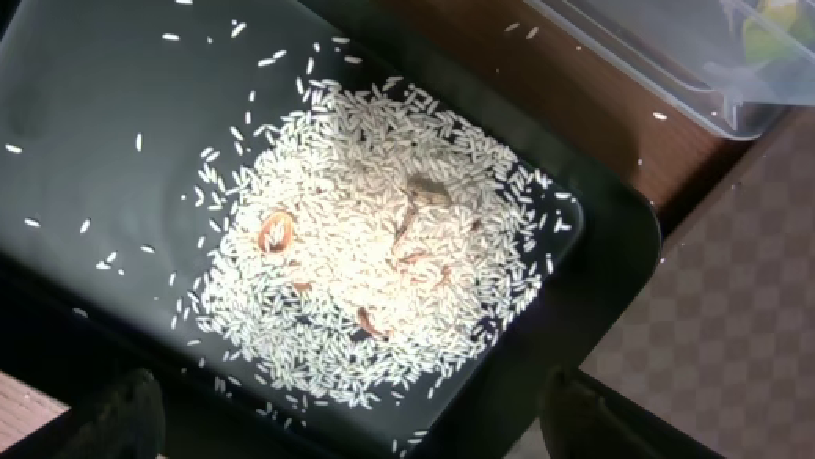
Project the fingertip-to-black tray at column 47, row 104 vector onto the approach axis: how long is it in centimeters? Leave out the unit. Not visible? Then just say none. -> 13.4
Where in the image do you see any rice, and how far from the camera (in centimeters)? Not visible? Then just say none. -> column 376, row 246, 22.1 cm
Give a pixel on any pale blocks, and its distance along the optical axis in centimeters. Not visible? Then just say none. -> none
